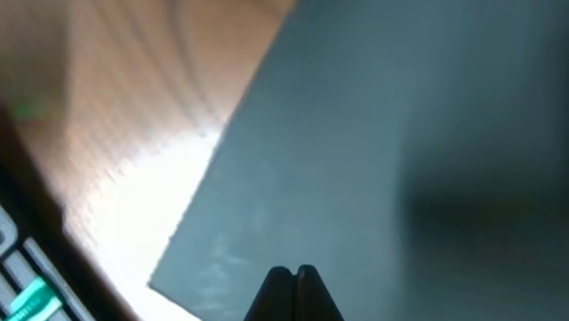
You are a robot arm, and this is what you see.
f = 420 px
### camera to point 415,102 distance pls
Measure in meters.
~0.228m

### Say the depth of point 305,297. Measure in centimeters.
~7.8cm

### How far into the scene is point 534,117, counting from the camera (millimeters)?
~218mm

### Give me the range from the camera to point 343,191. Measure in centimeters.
~23.9cm

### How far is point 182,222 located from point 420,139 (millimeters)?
~149mm

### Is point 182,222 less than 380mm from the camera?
yes

